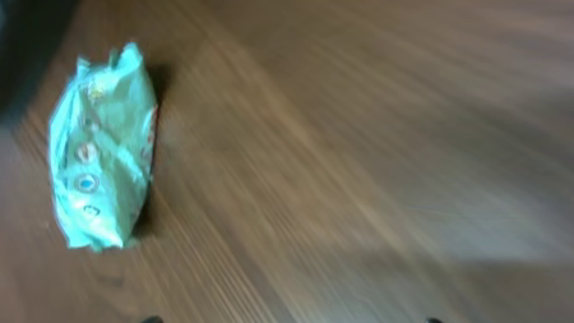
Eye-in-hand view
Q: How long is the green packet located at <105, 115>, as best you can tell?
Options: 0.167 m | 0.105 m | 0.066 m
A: 0.105 m
